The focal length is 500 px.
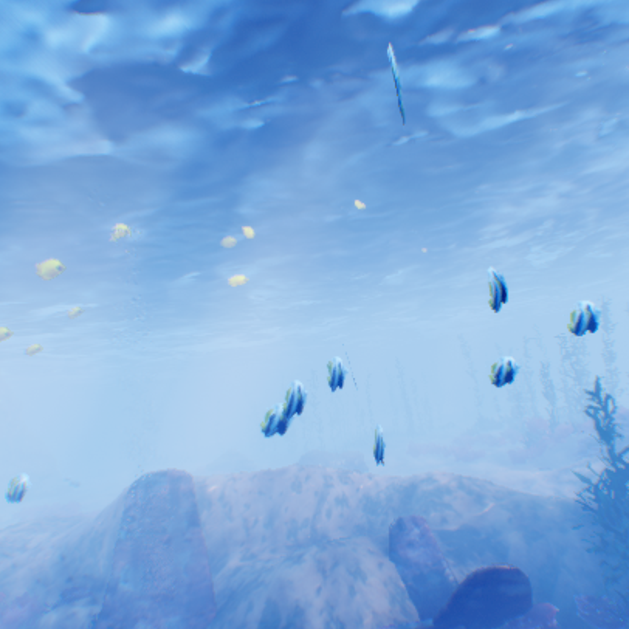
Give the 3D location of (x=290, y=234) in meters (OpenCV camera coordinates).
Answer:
(-0.97, -3.56, 22.69)

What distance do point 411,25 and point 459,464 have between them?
23.7 meters

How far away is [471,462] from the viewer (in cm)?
2818

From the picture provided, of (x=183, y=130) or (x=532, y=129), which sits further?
(x=532, y=129)

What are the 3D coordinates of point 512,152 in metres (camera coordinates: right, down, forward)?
(6.93, -5.61, 16.92)

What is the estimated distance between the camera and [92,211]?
1769 centimetres

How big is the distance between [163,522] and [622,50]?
16825mm

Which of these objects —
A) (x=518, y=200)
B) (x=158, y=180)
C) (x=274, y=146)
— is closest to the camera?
(x=274, y=146)

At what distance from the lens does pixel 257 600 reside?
404 inches

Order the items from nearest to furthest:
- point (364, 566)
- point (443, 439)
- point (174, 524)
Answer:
point (364, 566), point (174, 524), point (443, 439)

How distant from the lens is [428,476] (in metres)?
14.4

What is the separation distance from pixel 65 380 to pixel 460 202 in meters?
68.5

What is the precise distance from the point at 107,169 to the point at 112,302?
1762cm

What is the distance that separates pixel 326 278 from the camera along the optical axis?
32.1 metres

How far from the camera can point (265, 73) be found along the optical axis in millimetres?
11455

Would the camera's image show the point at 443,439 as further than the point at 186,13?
Yes

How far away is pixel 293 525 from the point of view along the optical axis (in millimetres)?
14352

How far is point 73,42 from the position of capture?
10017 mm

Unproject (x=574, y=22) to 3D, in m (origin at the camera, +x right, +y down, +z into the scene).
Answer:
(5.78, -6.45, 10.76)

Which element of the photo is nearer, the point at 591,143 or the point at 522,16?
the point at 522,16

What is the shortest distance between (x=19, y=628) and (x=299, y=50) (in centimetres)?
1688

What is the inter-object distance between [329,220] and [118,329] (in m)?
24.8

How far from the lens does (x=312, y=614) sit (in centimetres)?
929
